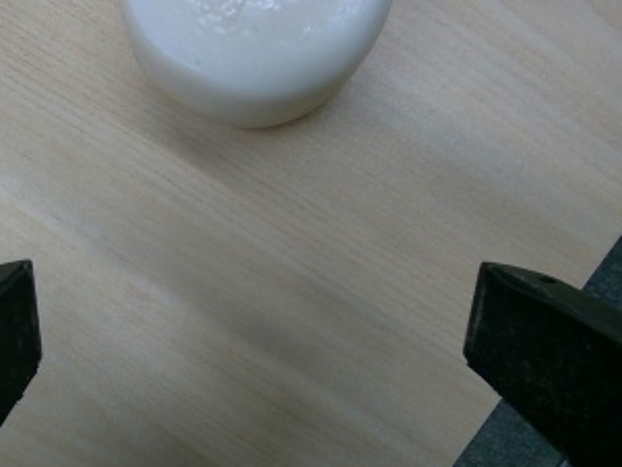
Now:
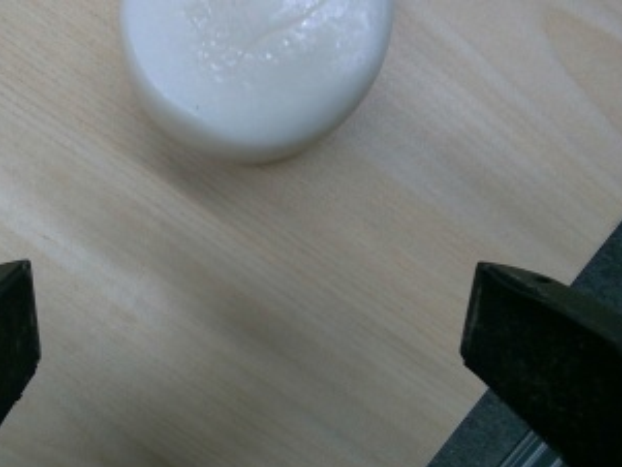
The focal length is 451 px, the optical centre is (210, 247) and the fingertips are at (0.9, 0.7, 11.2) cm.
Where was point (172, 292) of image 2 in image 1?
[186, 268]
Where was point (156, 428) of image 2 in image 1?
[176, 412]
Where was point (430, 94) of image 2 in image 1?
[446, 46]
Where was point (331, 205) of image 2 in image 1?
[347, 169]
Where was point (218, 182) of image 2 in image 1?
[228, 152]
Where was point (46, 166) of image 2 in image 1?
[56, 146]
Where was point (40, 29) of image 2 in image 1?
[45, 11]
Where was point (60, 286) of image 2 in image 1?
[74, 266]
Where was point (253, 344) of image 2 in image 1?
[272, 320]
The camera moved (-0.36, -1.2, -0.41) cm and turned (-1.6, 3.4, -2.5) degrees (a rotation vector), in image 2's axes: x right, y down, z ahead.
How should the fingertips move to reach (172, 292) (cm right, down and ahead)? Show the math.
Same point in image 1: (186, 268)
Lens distortion: small
Corrected for the turn = (186, 268) rotated by (1.6, -3.4, 2.5) degrees = (158, 254)
Shift in y = 254 - 292 = -38 px
Pixels from centre = 254 - 247 = 7 px
Depth = (focal length * move down - pixels from centre * move ahead) / shift = (451 * (-1.2) - 7 * (-0.41)) / (-38) = (-541.2 - (-2.87)) / (-38) = -538.33 / (-38) = 14.2 cm
Right of the camera = (x - centre x) * depth / focal length = (172 - 210) * 14.2 / 451 = -1.2 cm
Down from the camera = (y - centre y) * depth / focal length = (292 - 247) * 14.2 / 451 = 1.4 cm
From the fingertips = (right, down, depth) - fingertips = (-1.2, 1.4, 14.2) - (0.9, 0.7, 11.2) = (-2.1, 0.7, 3.0) cm
Would closing now pinch that exact spot? no
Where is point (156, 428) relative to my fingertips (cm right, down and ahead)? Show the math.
Same point in image 1: (176, 412)
Lens distortion: small
Corrected for the turn = (176, 412) rotated by (1.6, -3.4, 2.5) degrees = (143, 397)
Shift in y = 397 - 428 = -31 px
Pixels from centre = 397 - 247 = 150 px
Depth = (focal length * move down - pixels from centre * move ahead) / shift = (451 * (-1.2) - 150 * (-0.41)) / (-31) = (-541.2 - (-61.5)) / (-31) = -479.7 / (-31) = 15.5 cm
Right of the camera = (x - centre x) * depth / focal length = (156 - 210) * 15.5 / 451 = -1.9 cm
Down from the camera = (y - centre y) * depth / focal length = (428 - 247) * 15.5 / 451 = 6.2 cm
From the fingertips = (right, down, depth) - fingertips = (-1.9, 6.2, 15.5) - (0.9, 0.7, 11.2) = (-2.8, 5.5, 4.3) cm
Would closing now pinch that exact spot? no
